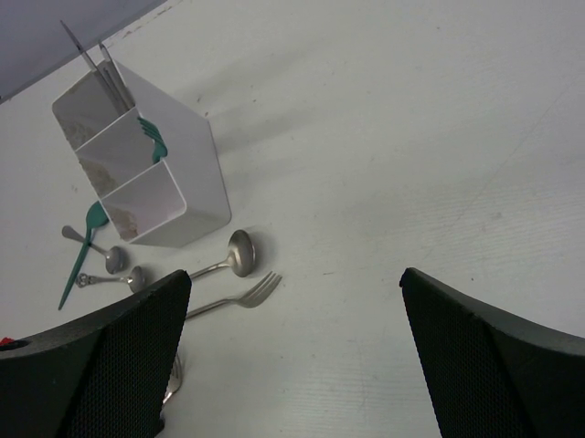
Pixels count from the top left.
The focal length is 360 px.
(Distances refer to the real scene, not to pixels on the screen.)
<question>What's the distance between pixel x=212, y=252 and pixel x=233, y=349?</question>
<answer>About 10.8 cm.</answer>
<question>pixel x=311, y=134 further than 30 cm from cam</question>
<answer>Yes.</answer>
<question>Estimate the extra distance from the camera to pixel x=37, y=120 compared with pixel x=212, y=252.</question>
<answer>About 22.5 cm.</answer>
<question>Can you tell how far pixel x=571, y=222 is from the camera?</question>
<answer>About 26.1 cm.</answer>
<question>Is it the case that pixel x=510, y=246 is closer to the camera than pixel x=290, y=335?</question>
<answer>Yes.</answer>
<question>Not the pixel distance, the real one: how far is pixel x=510, y=246 from pixel x=37, y=120?</question>
<answer>About 75.0 cm.</answer>
<question>Estimate the camera's range to pixel x=233, y=349.</question>
<answer>About 37.4 cm.</answer>
